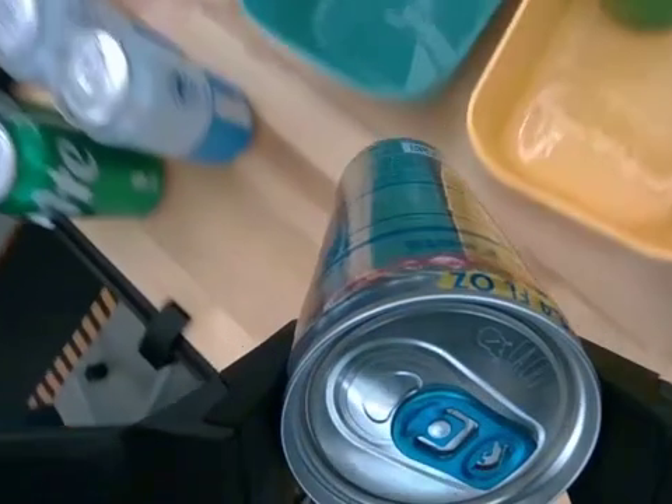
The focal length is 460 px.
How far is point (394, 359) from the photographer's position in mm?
67

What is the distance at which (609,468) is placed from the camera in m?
0.07

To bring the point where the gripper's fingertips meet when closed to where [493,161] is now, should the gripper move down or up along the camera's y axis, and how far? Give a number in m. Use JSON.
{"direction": "up", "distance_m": 0.065}

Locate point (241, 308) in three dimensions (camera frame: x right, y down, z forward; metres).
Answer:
(-0.074, 0.045, 0.367)

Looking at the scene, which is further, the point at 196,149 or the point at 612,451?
the point at 196,149

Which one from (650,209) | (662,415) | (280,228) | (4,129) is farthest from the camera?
(280,228)

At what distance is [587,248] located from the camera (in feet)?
0.90

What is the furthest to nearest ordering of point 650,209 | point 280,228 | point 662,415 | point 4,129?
point 280,228 → point 4,129 → point 650,209 → point 662,415

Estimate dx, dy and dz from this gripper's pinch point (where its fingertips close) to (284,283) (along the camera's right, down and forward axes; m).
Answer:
(-0.059, 0.005, 0.245)

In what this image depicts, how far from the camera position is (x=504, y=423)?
68mm

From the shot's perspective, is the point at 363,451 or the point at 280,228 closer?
the point at 363,451

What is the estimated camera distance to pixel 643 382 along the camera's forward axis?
0.07 meters

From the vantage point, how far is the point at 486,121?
9.57 inches

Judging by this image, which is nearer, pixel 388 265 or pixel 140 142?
pixel 388 265

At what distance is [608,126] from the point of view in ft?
0.87

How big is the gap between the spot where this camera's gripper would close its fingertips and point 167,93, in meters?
0.22

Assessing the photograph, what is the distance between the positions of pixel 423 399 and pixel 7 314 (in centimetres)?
190.6

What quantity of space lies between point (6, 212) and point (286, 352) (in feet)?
0.94

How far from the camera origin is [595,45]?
265 mm

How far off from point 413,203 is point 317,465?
0.05 m

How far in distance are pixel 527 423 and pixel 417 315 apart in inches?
1.01

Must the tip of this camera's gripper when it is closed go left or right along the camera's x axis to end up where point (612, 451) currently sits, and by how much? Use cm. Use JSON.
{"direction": "right", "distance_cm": 2.2}

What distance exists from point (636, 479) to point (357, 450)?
0.04 metres

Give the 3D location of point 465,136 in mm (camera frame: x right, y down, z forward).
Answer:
(87, -78, 298)

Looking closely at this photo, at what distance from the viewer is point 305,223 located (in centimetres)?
34.4

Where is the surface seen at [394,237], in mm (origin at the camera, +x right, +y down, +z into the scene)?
(10, -3, 80)

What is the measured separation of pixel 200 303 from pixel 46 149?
15.3 centimetres
